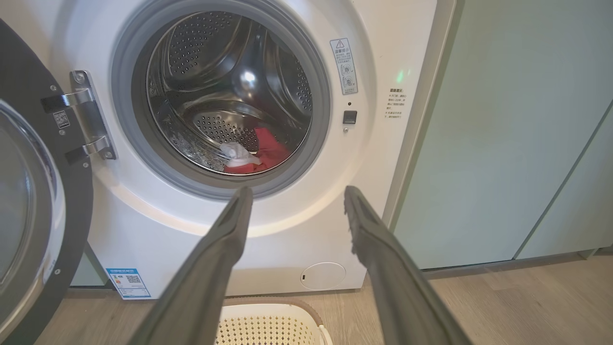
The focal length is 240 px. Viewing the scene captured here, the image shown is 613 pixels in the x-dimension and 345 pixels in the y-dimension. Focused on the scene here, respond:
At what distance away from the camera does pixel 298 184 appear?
1.489 ft

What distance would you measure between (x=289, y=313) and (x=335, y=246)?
162 millimetres

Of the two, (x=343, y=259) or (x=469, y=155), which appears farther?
(x=343, y=259)

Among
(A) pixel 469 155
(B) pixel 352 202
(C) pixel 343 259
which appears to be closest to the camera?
(B) pixel 352 202

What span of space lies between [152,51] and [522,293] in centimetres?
104.7

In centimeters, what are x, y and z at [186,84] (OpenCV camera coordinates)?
(-32.3, -21.7, 63.3)

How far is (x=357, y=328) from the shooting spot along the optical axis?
21.58 inches

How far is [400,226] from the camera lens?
0.518 metres

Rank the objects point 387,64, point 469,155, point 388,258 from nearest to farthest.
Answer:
point 388,258, point 387,64, point 469,155

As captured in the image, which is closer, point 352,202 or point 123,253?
point 352,202

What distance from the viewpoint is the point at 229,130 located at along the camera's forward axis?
2.298 feet

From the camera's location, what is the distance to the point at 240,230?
8.8cm

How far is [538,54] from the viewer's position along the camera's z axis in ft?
1.212

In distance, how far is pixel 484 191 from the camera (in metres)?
0.502

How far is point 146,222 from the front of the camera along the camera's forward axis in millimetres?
442

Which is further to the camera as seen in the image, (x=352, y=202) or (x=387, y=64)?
(x=387, y=64)

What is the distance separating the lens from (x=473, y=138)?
430 millimetres

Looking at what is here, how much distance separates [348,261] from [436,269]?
28.2cm

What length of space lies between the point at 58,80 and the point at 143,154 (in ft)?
0.485

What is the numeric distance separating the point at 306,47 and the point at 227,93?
40.1 centimetres

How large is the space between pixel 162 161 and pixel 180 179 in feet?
0.147

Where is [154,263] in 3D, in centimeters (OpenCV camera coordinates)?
(-32.5, 21.5, 50.0)

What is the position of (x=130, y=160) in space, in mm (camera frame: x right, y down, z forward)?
(-295, -6, 393)
